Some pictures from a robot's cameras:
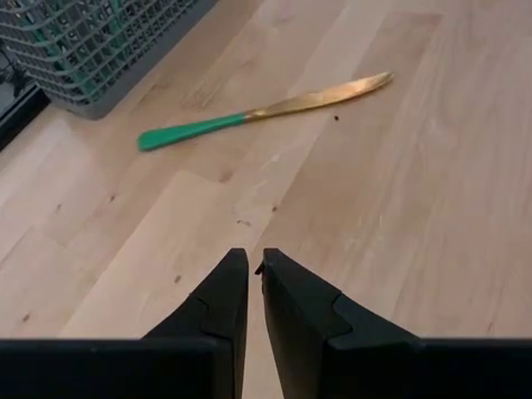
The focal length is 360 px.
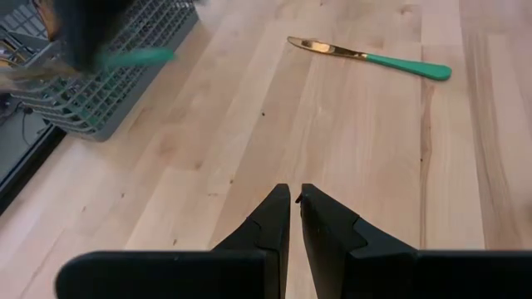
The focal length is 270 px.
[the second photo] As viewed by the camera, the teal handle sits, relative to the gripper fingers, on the right.
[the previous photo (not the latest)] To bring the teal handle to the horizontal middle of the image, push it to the right.
